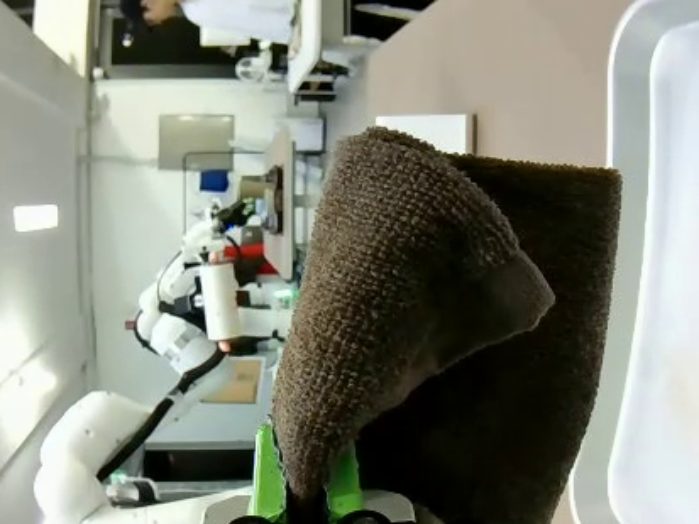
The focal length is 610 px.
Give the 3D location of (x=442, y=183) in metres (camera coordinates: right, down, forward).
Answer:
(0.018, -0.015, 0.117)

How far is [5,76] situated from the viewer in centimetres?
363.4

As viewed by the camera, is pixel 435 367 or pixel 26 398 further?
pixel 26 398

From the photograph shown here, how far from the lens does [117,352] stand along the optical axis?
5925mm

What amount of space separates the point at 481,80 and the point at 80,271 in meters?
5.65

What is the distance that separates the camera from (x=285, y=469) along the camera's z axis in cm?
11.7

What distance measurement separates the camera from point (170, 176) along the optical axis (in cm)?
604.6

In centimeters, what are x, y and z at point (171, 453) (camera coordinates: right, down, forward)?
(-174.2, 191.6, 578.2)

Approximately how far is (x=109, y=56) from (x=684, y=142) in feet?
21.41

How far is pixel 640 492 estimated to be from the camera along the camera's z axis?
14.26 inches

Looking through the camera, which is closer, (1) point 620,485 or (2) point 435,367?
(2) point 435,367

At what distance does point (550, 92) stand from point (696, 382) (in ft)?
0.91

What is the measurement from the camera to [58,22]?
5494mm

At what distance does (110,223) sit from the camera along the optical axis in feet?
19.43

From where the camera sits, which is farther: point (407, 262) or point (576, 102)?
point (576, 102)

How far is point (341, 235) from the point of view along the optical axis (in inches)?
4.78

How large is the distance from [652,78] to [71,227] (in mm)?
5722

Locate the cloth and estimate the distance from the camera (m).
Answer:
[451, 347], 0.127 m
